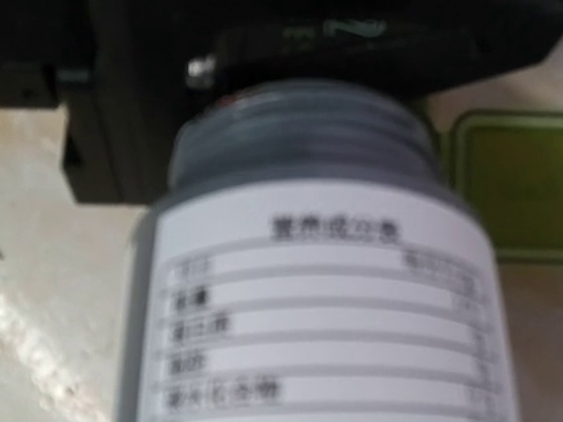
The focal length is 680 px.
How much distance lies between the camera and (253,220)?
71 millimetres

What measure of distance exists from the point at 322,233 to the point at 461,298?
17mm

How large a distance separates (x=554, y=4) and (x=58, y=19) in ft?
0.255

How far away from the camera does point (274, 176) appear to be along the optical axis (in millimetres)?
74

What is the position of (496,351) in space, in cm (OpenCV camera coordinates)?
(2.4, 1.6, 7.3)

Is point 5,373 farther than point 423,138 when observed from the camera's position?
Yes

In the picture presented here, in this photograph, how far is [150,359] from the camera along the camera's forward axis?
6.9 centimetres

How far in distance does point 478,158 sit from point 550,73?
0.035 metres

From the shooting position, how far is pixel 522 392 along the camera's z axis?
0.430 ft

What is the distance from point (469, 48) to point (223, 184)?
5.7 centimetres

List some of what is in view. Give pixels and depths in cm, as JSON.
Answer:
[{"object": "white label", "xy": [319, 365], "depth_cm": 6.3}, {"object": "open lid", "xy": [558, 187], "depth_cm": 11.9}]

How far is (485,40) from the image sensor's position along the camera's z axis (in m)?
0.106

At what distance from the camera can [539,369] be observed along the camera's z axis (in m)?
0.131

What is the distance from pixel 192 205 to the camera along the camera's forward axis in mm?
76

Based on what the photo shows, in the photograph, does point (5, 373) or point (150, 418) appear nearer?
point (150, 418)

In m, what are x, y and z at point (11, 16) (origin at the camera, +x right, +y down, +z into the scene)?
(-0.041, -0.029, 0.097)

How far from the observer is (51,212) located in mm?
159

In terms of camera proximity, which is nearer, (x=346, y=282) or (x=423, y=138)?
(x=346, y=282)
